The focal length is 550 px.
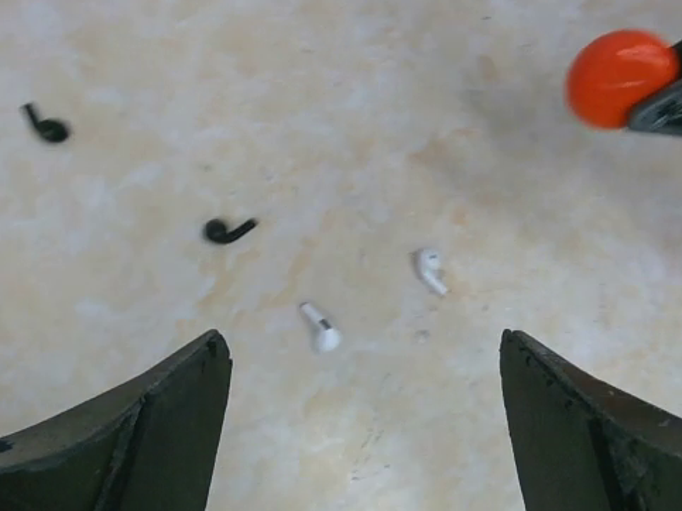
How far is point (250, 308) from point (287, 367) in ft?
0.142

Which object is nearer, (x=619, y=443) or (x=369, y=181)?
(x=619, y=443)

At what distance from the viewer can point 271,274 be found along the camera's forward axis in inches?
13.80

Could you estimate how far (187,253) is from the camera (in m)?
0.347

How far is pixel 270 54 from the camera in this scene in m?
0.375

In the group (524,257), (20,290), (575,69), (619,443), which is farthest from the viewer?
(524,257)

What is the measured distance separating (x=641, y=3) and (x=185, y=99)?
0.346m

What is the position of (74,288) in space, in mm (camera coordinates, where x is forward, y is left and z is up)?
(337, 161, -20)

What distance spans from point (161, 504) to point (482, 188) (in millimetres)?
317

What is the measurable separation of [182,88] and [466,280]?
22.4 centimetres

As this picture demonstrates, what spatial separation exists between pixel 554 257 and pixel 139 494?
336 millimetres

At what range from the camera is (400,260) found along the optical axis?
14.19 inches

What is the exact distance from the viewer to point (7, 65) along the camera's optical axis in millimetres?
356

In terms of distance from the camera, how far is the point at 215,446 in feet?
0.444

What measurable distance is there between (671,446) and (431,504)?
29.5 cm

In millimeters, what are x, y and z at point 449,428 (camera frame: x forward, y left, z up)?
(346, -69, -110)

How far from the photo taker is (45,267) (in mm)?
337

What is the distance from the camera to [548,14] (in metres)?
0.404

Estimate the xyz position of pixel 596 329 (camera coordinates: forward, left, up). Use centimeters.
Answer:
(36.7, -17.4, -5.1)

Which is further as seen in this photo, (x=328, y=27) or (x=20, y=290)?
(x=328, y=27)

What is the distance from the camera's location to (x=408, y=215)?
366 millimetres

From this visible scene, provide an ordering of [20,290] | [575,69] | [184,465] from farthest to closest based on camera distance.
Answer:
[20,290]
[575,69]
[184,465]
